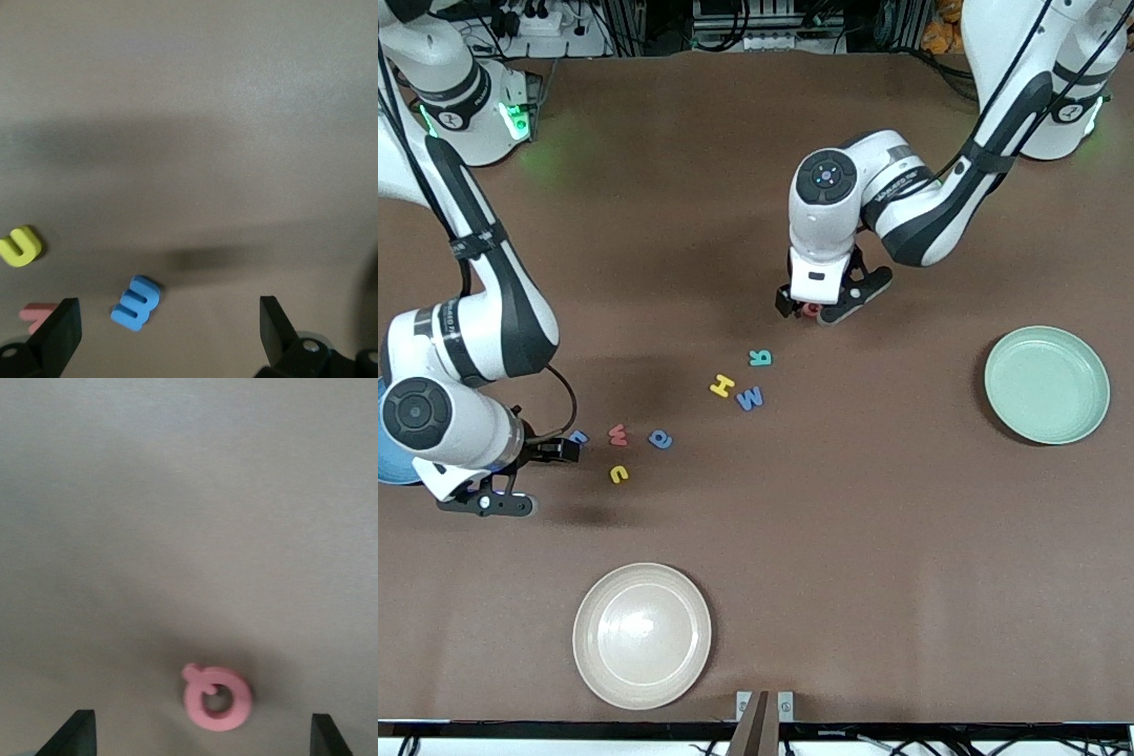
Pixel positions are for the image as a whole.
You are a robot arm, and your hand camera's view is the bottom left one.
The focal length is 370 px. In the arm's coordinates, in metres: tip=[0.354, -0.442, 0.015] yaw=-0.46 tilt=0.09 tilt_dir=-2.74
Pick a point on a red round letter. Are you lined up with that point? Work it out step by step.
Red round letter: at (217, 698)
Going straight down, the gripper lands at: (208, 711)
Offset right in the picture ≈ 0.004 m
Offset up in the picture ≈ 0.004 m
Picture right, in the arm's axes = (cos(yaw), sin(yaw)) = (cos(-0.46), sin(-0.46)) = (0.896, -0.444)
Picture up, in the arm's axes = (-sin(yaw), cos(yaw)) = (0.444, 0.896)
Move = offset right · picture right + offset up · picture up = 0.004 · (0.896, -0.444) + 0.004 · (0.444, 0.896) = (0.005, 0.002) m
Target = tip + move = (0.354, -0.442) + (0.005, 0.002) = (0.359, -0.440) m
Distance to move = √(0.005² + 0.002²) = 0.005 m
Lined up (within 0.02 m)? 0.005 < 0.02, so yes
